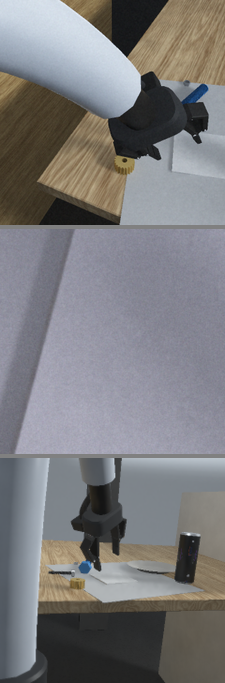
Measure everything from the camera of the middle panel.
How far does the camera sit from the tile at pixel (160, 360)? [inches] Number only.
6.2
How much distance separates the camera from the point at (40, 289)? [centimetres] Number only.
14.1
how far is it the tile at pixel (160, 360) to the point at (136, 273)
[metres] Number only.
0.027
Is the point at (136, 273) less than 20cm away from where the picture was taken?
yes
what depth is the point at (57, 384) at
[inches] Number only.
5.5
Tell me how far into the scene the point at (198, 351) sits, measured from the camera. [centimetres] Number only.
16.3
